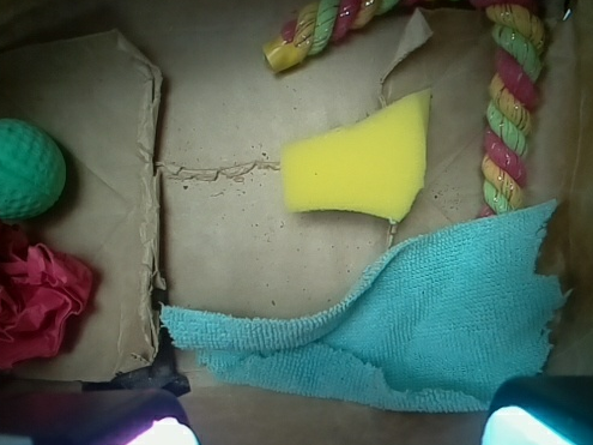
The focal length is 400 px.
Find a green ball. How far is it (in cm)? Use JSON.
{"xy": [11, 168], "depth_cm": 14.0}
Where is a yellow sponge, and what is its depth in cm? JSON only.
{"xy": [364, 163], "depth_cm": 14.8}
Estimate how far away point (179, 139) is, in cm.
17.6
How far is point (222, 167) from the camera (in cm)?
17.8
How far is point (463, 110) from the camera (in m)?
0.175
